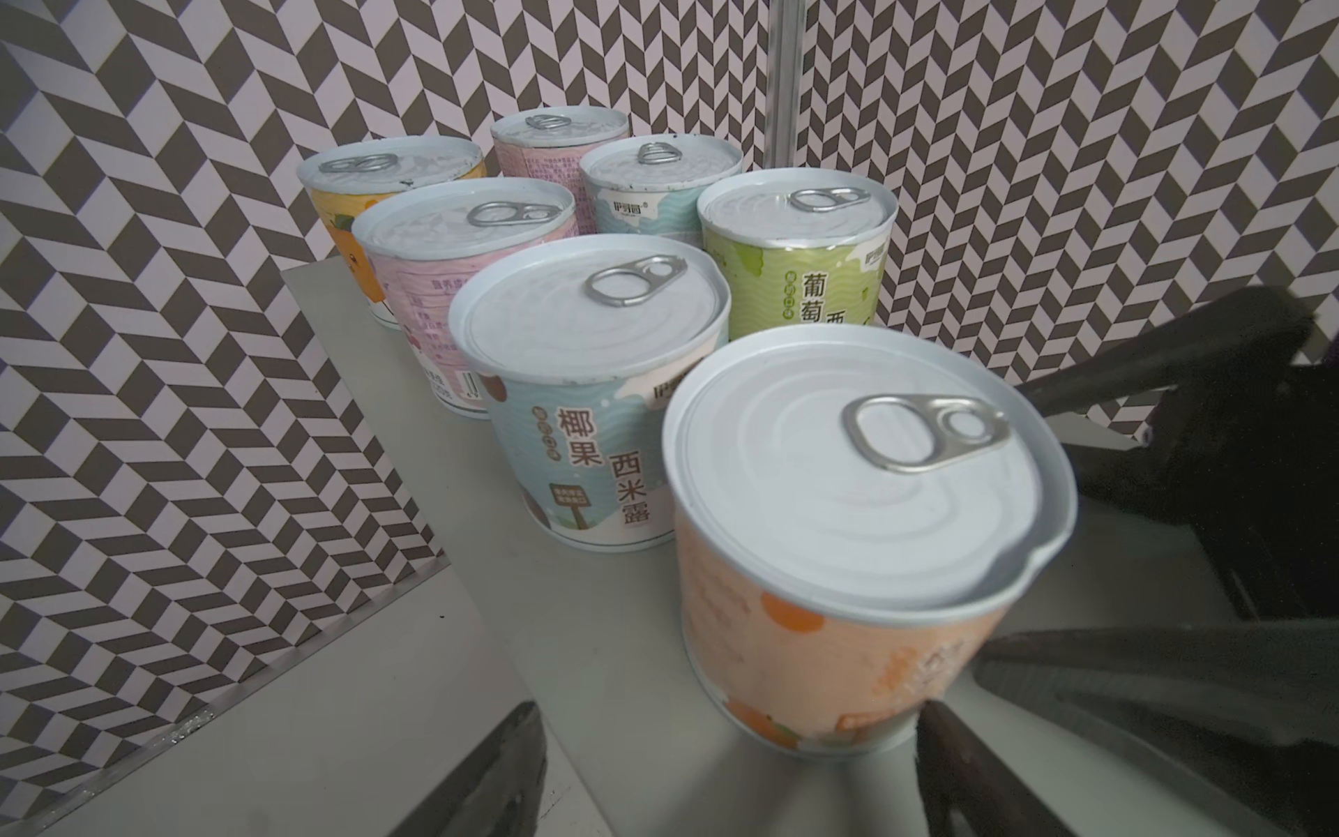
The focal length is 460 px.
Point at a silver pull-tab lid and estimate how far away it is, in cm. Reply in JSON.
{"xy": [969, 428], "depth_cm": 9.6}
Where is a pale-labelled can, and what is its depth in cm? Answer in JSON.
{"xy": [872, 478], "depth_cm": 8.6}
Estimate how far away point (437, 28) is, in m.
0.365
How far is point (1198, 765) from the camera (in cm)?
9.8
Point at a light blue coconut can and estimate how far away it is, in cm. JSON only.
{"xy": [648, 176], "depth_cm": 20.7}
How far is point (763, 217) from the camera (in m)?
0.176
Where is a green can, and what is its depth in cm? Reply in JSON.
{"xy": [797, 228], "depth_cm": 16.8}
